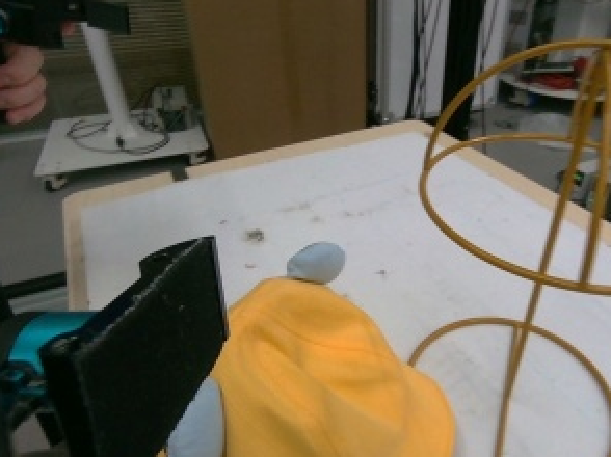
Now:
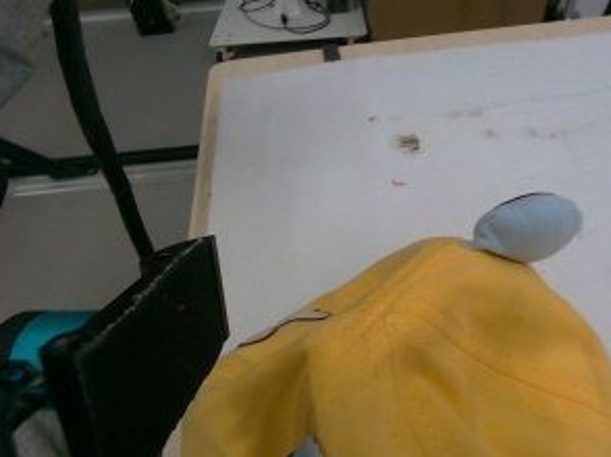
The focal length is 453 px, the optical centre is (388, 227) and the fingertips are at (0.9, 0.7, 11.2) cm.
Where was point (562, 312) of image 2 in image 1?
[344, 305]
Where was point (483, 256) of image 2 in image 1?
[294, 281]
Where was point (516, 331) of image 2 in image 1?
[318, 317]
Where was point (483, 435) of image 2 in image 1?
[307, 372]
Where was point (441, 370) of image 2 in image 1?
[275, 336]
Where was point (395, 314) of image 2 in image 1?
[245, 311]
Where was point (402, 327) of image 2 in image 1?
[250, 316]
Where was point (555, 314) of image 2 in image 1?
[341, 306]
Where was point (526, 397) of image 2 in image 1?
[332, 352]
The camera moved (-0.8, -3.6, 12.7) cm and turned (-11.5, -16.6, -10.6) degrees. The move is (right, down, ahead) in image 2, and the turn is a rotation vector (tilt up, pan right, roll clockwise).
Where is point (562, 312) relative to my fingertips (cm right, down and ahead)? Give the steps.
Match in image 1: (344, 305)
Lens distortion: small
Without the rotation = (344, 305) rotated by (11.5, 16.6, 10.6) degrees = (471, 216)
Shift in y = 216 − 312 = -96 px
Pixels from centre = 216 − 227 = -11 px
Depth = (focal length × move down − pixels from centre × move ahead) / shift = (453 × (-3.6) − (-11) × 12.7) / (-96) = (-1630.8 − (-139.7)) / (-96) = -1491.1 / (-96) = 15.5 cm
Right of the camera = (x − centre x) × depth / focal length = (562 − 388) × 15.5 / 453 = 6.0 cm
Down from the camera = (y − centre y) × depth / focal length = (312 − 227) × 15.5 / 453 = 2.9 cm
From the fingertips = (right, down, depth) − fingertips = (6.0, 2.9, 15.5) − (0.9, 0.7, 11.2) = (5.1, 2.2, 4.3) cm
Between the fingers? no
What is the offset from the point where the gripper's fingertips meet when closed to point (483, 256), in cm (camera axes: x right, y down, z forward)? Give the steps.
Match in image 1: (294, 281)
Lens distortion: small
Without the rotation = (294, 281) rotated by (11.5, 16.6, 10.6) degrees = (427, 184)
Shift in y = 184 − 256 = -72 px
Pixels from centre = 184 − 227 = -43 px
Depth = (focal length × move down − pixels from centre × move ahead) / shift = (453 × (-3.6) − (-43) × 12.7) / (-72) = (-1630.8 − (-546.1)) / (-72) = -1084.7 / (-72) = 15.1 cm
Right of the camera = (x − centre x) × depth / focal length = (483 − 388) × 15.1 / 453 = 3.2 cm
Down from the camera = (y − centre y) × depth / focal length = (256 − 227) × 15.1 / 453 = 1.0 cm
From the fingertips = (right, down, depth) − fingertips = (3.2, 1.0, 15.1) − (0.9, 0.7, 11.2) = (2.3, 0.3, 3.9) cm
Between the fingers? no
